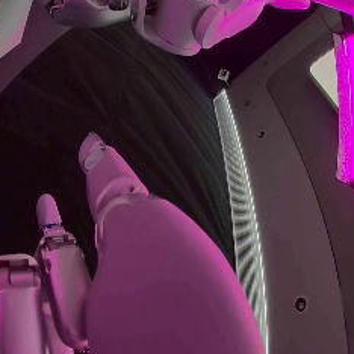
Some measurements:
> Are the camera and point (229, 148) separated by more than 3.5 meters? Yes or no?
No.
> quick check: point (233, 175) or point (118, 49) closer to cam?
point (118, 49)
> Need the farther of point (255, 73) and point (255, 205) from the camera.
point (255, 73)
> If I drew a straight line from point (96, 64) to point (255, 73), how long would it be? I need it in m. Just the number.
2.60
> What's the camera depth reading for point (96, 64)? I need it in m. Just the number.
1.03
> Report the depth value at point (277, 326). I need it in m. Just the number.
1.13
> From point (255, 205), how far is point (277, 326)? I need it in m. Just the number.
0.87
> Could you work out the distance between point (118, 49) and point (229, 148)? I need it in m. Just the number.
1.54
